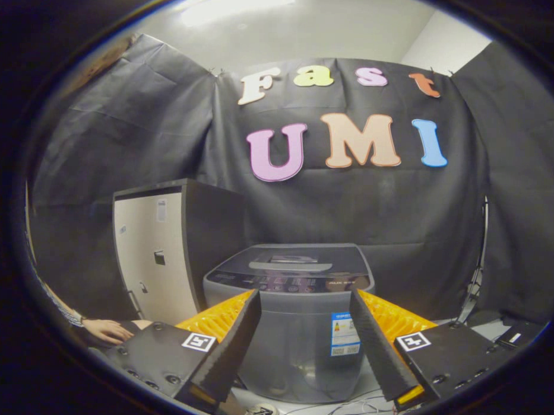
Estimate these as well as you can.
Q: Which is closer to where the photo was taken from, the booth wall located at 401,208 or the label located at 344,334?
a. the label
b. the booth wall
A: a
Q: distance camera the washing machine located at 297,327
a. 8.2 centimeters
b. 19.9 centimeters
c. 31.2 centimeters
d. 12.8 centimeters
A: c
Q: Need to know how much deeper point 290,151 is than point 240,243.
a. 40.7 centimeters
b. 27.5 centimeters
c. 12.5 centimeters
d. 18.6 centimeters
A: d
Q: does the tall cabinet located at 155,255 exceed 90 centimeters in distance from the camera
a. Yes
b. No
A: b
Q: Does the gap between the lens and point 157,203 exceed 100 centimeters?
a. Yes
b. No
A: b
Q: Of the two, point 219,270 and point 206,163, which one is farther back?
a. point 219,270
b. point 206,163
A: b
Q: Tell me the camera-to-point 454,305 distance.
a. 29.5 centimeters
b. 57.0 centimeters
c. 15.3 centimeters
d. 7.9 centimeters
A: b
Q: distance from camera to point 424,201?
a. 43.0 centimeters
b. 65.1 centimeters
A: b
